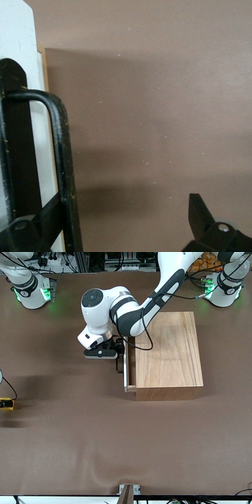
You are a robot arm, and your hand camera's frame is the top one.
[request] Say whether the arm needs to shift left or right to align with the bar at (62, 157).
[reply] From what I can see, left.
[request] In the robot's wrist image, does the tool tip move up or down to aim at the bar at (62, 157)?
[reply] Shift up.
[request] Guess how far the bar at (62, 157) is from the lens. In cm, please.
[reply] Around 12.4 centimetres.
